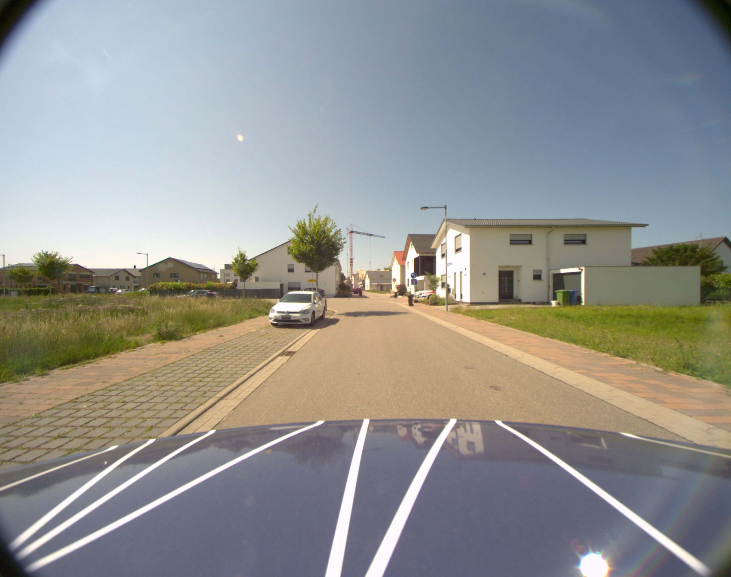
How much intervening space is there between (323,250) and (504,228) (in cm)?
1278

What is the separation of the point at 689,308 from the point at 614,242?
569 centimetres

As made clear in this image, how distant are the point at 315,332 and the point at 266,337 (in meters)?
1.88

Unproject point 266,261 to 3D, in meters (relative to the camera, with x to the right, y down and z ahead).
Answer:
(-15.60, -4.63, 39.98)

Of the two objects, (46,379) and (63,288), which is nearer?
(46,379)

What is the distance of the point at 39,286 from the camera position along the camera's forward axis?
56.5 m

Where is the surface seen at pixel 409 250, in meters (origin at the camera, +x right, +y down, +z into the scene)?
(7.08, -6.81, 42.38)

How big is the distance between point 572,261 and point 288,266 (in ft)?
114

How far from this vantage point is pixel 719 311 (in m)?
14.0

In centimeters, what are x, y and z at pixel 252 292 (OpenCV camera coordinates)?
(-1576, 15, 3547)

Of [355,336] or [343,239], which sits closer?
[355,336]

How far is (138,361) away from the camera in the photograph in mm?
5892

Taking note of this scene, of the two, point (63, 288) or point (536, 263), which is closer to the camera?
point (536, 263)

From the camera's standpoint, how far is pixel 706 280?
1237 inches

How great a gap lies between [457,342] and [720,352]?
16.2ft

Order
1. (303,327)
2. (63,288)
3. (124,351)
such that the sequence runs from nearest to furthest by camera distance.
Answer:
(124,351) < (303,327) < (63,288)

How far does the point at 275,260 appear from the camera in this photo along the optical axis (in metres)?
40.1

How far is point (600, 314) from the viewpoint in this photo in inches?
532

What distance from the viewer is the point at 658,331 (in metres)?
12.6

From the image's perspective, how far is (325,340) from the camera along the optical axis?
8521 mm

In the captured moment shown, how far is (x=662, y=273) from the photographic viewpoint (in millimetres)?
15728

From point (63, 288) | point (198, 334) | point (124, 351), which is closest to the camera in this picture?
point (124, 351)

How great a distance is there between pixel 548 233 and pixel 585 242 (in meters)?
2.94
